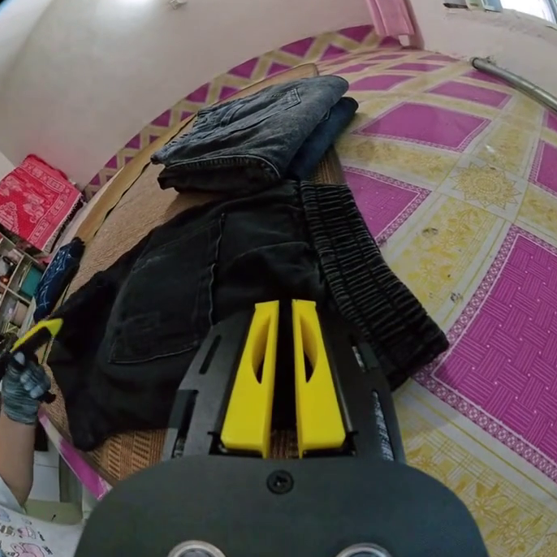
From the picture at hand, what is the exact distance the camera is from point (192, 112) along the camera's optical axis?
1673 millimetres

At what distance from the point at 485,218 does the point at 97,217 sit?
1595 millimetres

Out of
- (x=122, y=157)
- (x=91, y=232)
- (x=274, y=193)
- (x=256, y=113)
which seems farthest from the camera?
(x=122, y=157)

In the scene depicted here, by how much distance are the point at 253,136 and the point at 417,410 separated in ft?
1.273

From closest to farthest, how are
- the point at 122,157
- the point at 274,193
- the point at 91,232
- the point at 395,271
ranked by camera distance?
the point at 395,271 < the point at 274,193 < the point at 91,232 < the point at 122,157

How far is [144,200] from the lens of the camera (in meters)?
0.711

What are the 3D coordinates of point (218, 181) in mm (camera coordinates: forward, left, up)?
(359, 98, 161)

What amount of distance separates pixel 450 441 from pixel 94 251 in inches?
41.40

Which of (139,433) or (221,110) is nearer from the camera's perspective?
(139,433)

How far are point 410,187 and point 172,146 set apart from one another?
19.64 inches

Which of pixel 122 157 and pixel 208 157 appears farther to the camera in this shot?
pixel 122 157

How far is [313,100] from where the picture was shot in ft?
1.070

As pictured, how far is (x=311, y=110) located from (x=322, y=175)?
0.381 feet

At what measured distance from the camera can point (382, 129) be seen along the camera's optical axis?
34.5 cm

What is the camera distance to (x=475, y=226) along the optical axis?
180 mm

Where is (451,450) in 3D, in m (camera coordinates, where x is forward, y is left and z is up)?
(0.098, -0.118, -0.112)

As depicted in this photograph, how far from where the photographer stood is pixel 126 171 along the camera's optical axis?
154.8 cm

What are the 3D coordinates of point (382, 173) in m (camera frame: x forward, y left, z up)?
(0.277, -0.139, 0.146)

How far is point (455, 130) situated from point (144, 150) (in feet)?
7.688

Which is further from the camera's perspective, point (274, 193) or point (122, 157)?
point (122, 157)

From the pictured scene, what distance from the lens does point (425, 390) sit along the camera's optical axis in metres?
0.131

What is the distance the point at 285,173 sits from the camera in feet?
0.937

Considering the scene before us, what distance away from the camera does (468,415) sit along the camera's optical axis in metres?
0.106
